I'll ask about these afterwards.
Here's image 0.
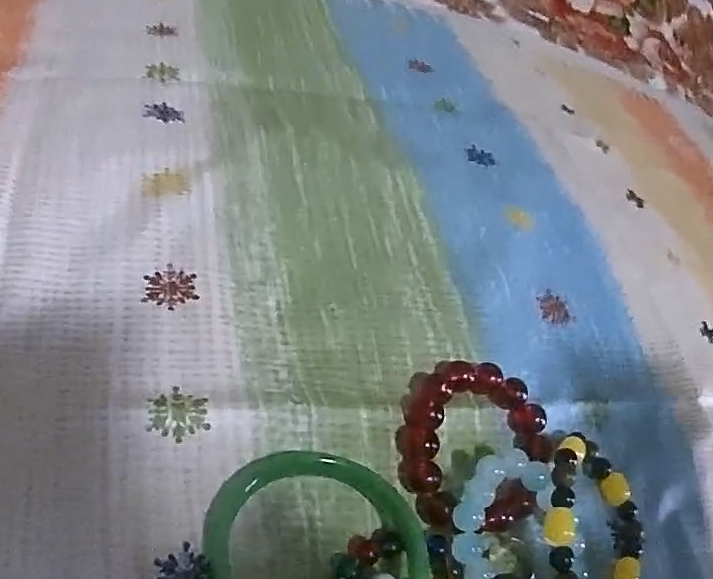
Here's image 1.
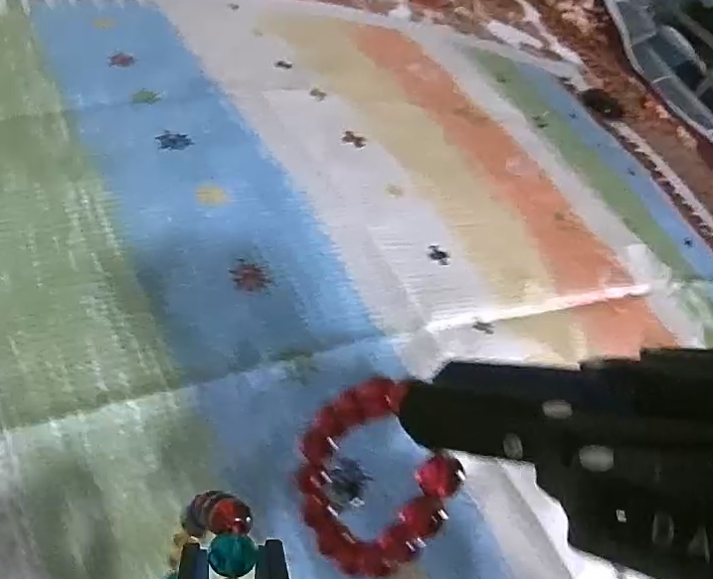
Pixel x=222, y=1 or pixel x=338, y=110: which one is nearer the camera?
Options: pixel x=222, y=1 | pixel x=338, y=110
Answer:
pixel x=338, y=110
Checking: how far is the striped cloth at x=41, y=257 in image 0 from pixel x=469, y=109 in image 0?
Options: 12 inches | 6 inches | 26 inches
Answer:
12 inches
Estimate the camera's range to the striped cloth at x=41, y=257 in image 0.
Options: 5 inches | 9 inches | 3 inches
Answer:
9 inches
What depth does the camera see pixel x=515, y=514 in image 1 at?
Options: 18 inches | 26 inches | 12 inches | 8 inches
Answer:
12 inches
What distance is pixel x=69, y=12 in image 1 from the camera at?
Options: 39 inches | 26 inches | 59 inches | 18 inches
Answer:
18 inches
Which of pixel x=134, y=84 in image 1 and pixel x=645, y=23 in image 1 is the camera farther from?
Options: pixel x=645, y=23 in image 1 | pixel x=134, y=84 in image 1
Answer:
pixel x=645, y=23 in image 1
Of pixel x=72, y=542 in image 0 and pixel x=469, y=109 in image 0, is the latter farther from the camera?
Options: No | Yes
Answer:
Yes
